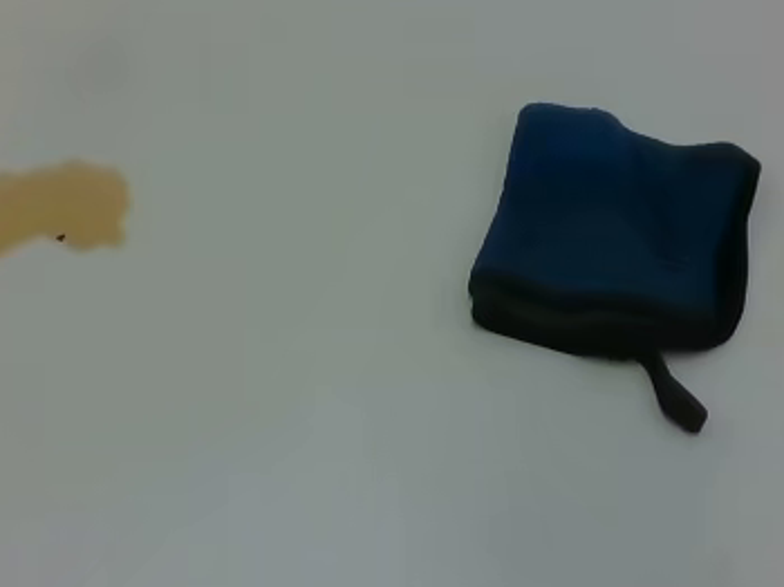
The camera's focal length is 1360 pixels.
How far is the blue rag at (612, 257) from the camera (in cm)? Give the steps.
Actual size ≈ 10.3 cm
Opposite edges: (494, 221), (745, 298)
Size in the image = sqrt((745 - 494)^2 + (298 - 221)^2) = 263 px
Distance = focal length * actual size / size in the image = 1360 * 10.3 / 263 = 53.3 cm
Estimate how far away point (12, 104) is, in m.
0.635
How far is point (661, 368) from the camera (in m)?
0.528
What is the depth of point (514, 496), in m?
0.509
